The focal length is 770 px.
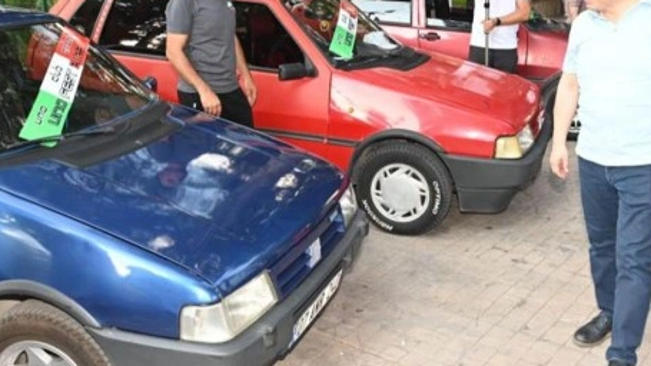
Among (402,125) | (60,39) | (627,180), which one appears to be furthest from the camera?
(402,125)

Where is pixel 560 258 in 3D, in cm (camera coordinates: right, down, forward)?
(154, 49, 507)

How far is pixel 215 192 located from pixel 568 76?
176cm

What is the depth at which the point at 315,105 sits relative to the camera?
17.6 ft

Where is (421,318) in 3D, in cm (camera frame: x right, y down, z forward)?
(53, 75, 427)

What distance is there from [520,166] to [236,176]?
87.8 inches

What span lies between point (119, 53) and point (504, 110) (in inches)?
114

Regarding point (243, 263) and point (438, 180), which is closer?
point (243, 263)

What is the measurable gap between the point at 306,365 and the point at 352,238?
0.68 metres

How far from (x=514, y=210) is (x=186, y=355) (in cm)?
378

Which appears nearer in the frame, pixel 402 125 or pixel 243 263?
pixel 243 263

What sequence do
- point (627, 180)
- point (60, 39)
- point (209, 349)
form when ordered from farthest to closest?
1. point (60, 39)
2. point (627, 180)
3. point (209, 349)

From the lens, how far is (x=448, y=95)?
5.19 metres

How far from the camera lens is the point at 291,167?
12.3 feet

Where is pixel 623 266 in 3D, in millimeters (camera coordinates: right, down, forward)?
(1322, 371, 3446)

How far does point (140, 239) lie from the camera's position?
2.82 meters

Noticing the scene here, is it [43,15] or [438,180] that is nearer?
[43,15]

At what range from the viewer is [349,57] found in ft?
18.1

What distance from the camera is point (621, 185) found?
3.37m

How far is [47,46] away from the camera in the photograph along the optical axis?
391 centimetres

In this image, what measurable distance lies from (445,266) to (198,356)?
2.51m

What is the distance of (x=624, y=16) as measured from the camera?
128 inches

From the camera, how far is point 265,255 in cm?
301
